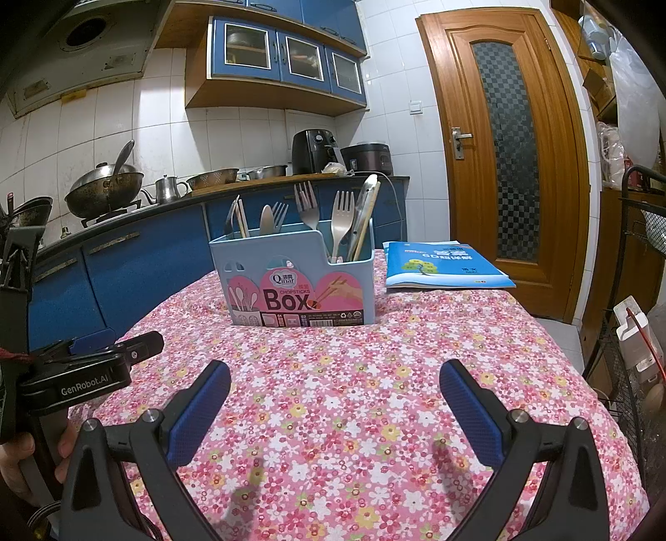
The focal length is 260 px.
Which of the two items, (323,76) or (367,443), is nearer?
(367,443)

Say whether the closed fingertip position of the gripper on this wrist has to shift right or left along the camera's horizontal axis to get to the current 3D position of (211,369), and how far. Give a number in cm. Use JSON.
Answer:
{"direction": "left", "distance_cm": 5.2}

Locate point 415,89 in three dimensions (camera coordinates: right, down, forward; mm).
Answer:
(504, -1229, 1151)

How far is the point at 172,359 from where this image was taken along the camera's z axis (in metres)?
0.239

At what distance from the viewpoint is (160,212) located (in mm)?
542

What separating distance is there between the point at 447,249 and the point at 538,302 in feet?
3.601

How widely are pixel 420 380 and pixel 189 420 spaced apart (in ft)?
0.536

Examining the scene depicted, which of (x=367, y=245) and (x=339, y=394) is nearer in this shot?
(x=339, y=394)

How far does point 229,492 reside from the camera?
0.104m

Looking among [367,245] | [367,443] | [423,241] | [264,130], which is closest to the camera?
[367,443]

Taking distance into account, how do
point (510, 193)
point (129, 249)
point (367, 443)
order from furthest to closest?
1. point (510, 193)
2. point (129, 249)
3. point (367, 443)

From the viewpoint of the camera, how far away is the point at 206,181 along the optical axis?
2.610 feet

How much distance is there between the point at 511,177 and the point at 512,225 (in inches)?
10.27

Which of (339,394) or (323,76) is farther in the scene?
(323,76)

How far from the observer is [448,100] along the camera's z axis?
98.0cm

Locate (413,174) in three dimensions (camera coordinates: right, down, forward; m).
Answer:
(0.500, -0.712, 1.422)

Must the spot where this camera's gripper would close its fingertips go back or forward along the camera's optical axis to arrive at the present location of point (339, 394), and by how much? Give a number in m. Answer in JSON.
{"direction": "forward", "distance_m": 0.053}

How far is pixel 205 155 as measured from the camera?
101.7cm

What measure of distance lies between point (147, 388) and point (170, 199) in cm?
97.2

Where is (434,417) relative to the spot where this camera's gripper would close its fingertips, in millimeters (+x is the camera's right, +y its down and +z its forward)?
(66, 48, 16)

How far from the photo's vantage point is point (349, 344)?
0.787ft

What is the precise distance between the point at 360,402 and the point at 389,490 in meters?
0.073

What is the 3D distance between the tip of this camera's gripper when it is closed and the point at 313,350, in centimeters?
11.5

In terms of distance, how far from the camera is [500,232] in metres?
1.140

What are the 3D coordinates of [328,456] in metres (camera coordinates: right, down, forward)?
(-0.003, 0.101, 0.131)

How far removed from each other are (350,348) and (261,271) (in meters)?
0.125

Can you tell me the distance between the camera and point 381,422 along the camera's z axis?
15.0 centimetres
